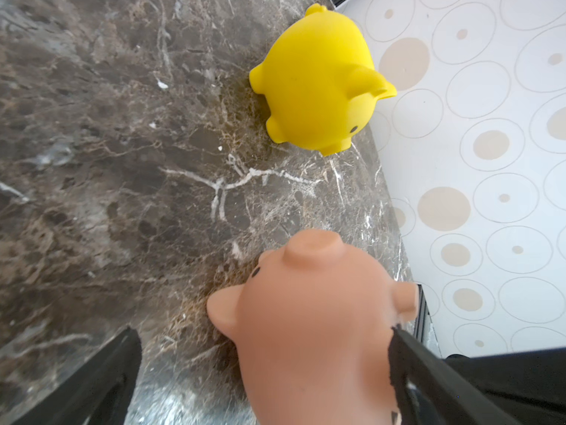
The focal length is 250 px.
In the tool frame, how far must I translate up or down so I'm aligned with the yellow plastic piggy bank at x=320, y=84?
7.5 centimeters up.
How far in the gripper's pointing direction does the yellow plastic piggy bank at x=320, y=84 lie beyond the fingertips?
16.4 centimeters.
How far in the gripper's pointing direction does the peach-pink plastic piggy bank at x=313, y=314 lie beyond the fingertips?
2.1 centimeters.
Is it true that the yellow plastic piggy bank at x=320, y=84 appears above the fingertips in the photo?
Yes.
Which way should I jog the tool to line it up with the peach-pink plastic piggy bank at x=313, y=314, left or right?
Right.
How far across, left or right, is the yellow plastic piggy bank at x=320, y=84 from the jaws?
4.8 centimeters right.
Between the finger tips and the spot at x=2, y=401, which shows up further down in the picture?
The spot at x=2, y=401.
